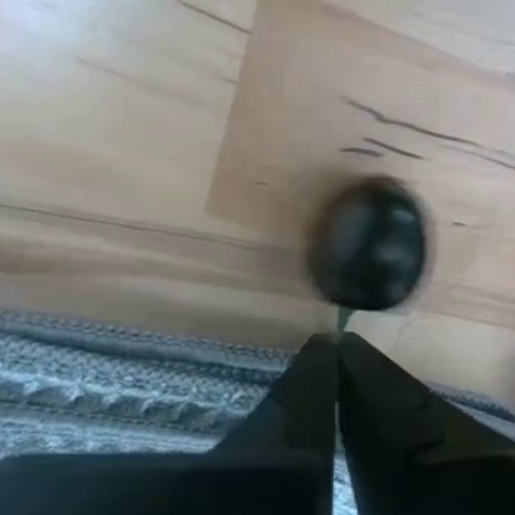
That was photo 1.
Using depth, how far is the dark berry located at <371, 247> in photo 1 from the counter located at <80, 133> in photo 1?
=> about 5.7 centimetres
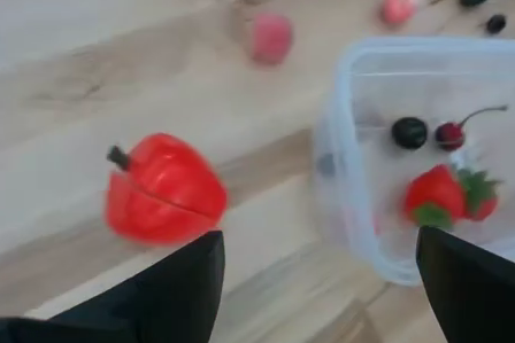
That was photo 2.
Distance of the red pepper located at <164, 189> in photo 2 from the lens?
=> about 17.6 centimetres
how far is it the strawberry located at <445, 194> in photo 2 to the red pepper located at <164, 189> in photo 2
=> about 17.1 centimetres
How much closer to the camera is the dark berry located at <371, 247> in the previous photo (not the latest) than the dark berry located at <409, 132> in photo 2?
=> 16.6 centimetres
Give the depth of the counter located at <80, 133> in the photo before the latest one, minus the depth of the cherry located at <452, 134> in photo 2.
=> -18.9 centimetres
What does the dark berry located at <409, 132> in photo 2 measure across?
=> about 2.4 centimetres
